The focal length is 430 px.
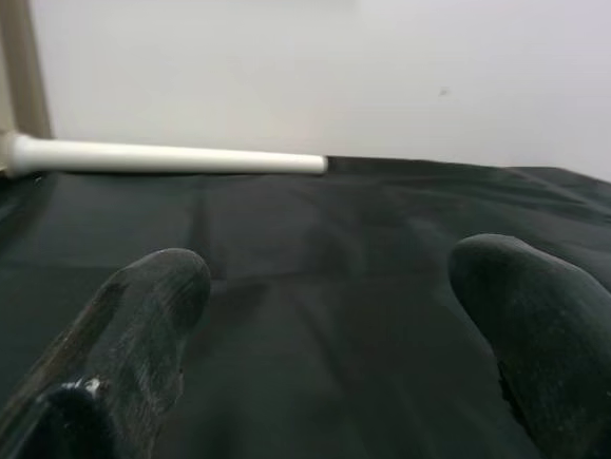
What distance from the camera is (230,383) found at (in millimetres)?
193

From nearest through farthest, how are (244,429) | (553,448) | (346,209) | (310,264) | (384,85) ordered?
(553,448), (244,429), (310,264), (346,209), (384,85)

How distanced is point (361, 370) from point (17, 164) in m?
0.479

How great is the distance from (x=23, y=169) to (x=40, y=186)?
2.30 inches

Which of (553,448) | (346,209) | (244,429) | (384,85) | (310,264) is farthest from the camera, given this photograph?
(384,85)

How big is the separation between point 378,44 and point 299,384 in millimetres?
512

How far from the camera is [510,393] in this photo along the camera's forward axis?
85 millimetres

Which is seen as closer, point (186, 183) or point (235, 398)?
point (235, 398)

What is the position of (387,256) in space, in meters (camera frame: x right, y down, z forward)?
(0.063, 0.021, 0.331)

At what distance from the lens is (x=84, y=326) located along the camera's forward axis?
65 mm

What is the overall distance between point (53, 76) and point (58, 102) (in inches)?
1.30

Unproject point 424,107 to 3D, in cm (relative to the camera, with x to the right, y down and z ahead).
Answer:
(17.4, -18.0, 62.3)

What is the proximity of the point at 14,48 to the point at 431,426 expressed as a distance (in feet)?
1.945

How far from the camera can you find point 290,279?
29.0 centimetres

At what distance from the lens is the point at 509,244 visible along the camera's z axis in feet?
0.293

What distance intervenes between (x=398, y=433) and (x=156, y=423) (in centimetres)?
12.5

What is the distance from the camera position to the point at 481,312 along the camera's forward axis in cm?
9.0

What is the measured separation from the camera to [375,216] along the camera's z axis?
41.6cm

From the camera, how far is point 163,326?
0.238ft

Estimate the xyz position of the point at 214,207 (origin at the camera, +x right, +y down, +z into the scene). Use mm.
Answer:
(-91, -23, 423)

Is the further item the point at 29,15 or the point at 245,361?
the point at 29,15

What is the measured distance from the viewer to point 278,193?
477 mm
